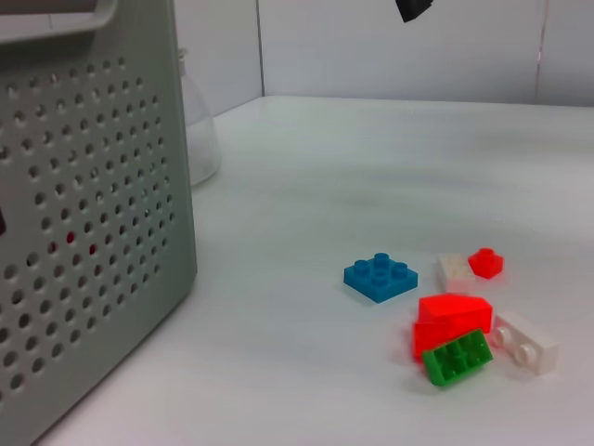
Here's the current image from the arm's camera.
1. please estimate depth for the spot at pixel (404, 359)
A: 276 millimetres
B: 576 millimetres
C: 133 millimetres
A
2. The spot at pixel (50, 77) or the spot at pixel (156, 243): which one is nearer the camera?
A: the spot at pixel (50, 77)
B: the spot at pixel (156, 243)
A
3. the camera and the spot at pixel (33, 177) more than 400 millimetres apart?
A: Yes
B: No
B
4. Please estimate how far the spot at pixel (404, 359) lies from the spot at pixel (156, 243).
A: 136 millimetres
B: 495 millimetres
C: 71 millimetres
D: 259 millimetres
A
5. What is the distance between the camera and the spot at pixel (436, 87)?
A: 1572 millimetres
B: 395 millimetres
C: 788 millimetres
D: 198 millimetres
C
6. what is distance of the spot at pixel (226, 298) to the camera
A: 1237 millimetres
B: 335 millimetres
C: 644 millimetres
B
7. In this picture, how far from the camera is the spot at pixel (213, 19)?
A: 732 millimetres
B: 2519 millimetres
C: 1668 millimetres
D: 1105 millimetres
A
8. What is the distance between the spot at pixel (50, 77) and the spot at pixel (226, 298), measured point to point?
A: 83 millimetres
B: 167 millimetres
B
